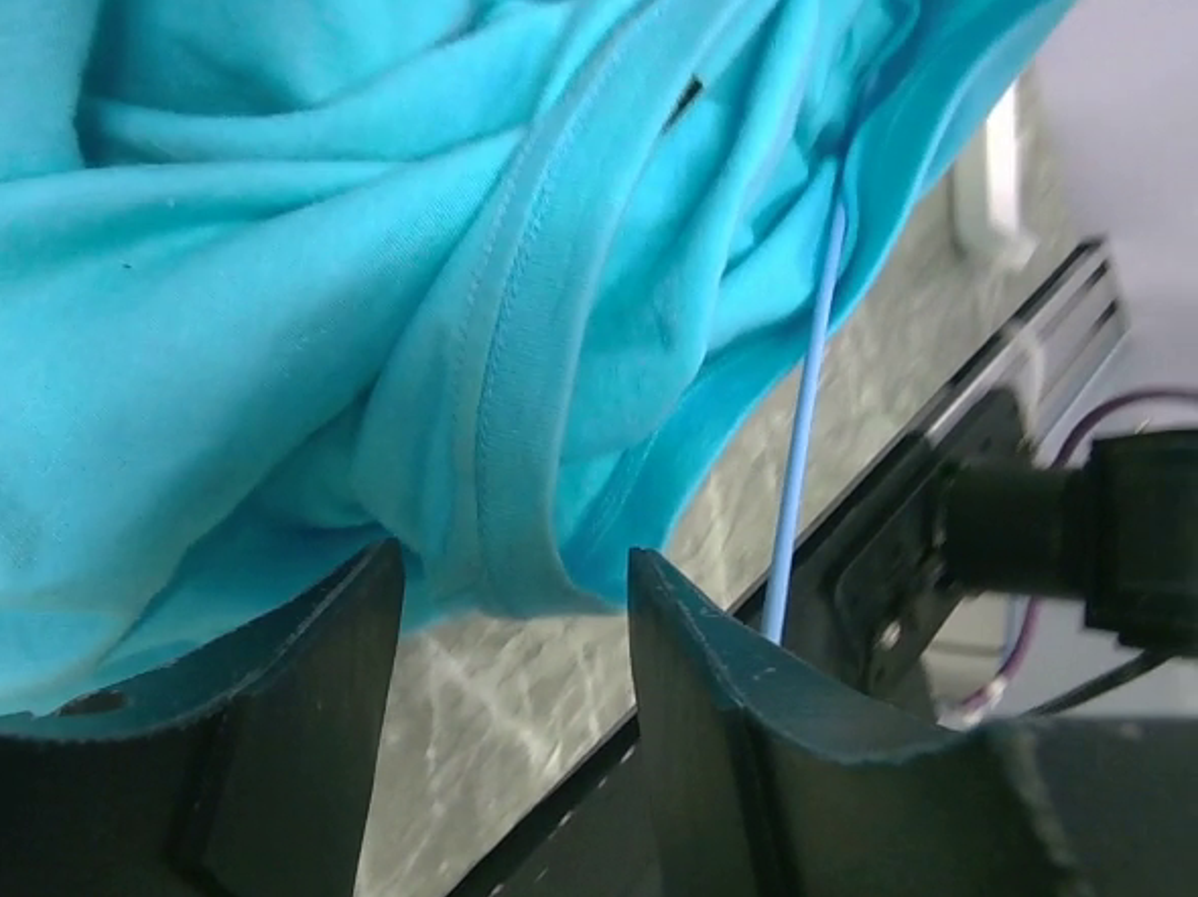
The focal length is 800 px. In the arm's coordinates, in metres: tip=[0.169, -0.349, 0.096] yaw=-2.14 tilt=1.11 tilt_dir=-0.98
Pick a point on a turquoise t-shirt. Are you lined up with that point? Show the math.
Turquoise t-shirt: at (293, 270)
Going straight down, the gripper lands at: (513, 562)
Error right in the image ≈ -0.042 m
Error up in the image ≈ 0.049 m
Image right, in the arm's axes = (cos(yaw), sin(yaw)) = (cos(-2.14), sin(-2.14)) = (-0.539, -0.842)
Image up, in the arm's axes = (-sin(yaw), cos(yaw)) = (0.842, -0.539)
Move = error right * image right + error up * image up = -0.042 * (-0.539, -0.842) + 0.049 * (0.842, -0.539) = (0.064, 0.009) m
New position = tip + move = (0.169, -0.349) + (0.064, 0.009) = (0.233, -0.340) m
Length of the move = sqrt(0.064^2 + 0.009^2) = 0.065 m
Lined up (within 0.02 m)? 0.065 >= 0.02, so no
